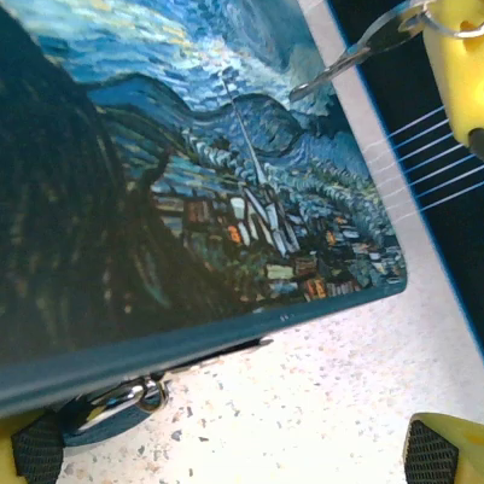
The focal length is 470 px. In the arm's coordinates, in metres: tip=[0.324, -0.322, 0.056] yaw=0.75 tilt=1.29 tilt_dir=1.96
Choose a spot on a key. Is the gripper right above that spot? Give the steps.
Key: pixel (397, 25)
Spot straight below the gripper: (87, 471)
Error right in the picture ≈ -0.017 m (as if seen from straight overhead; perspective puts the point's pixel right of the landing spot)
Error up in the picture ≈ 0.062 m
Picture right, in the arm's axes = (cos(yaw), sin(yaw)) = (cos(0.75), sin(0.75)) = (0.732, 0.682)
Picture up, in the arm's axes = (-sin(yaw), cos(yaw)) = (-0.682, 0.732)
Move = error right × picture right + error up × picture up = -0.017 × (0.732, 0.682) + 0.062 × (-0.682, 0.732) = (-0.055, 0.034) m
New position = tip + move = (0.324, -0.322) + (-0.055, 0.034) = (0.269, -0.288) m
Length of the move = √((-0.055)² + 0.034²) = 0.065 m
Lined up (within 0.02 m)? 0.065 ≥ 0.02, so no
